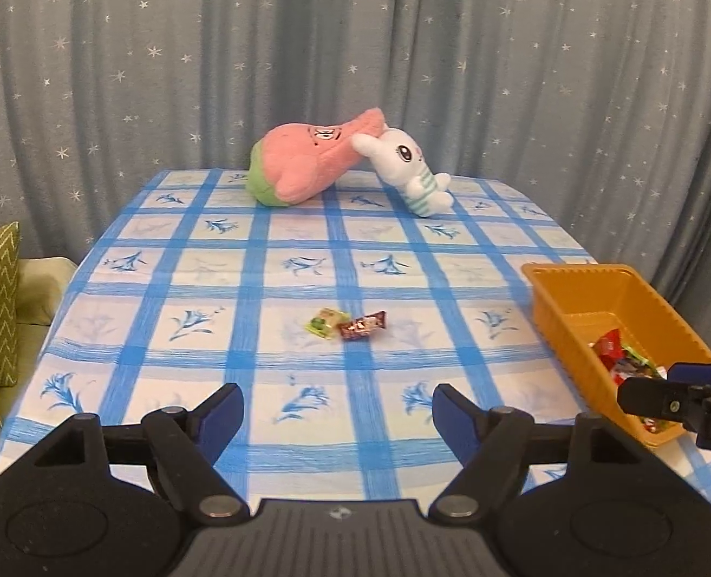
The distance from the camera to the orange tray at [615, 291] exceeds that to the surface at [39, 454] by 41.9 centimetres.
The distance from the camera to the white rabbit plush at [407, 169] exceeds that to the blue checked cloth at [242, 275] by 11.6 centimetres.
The distance from the camera to the pink plush at [307, 164] exceeds that to the surface at [115, 380] by 25.6 centimetres.
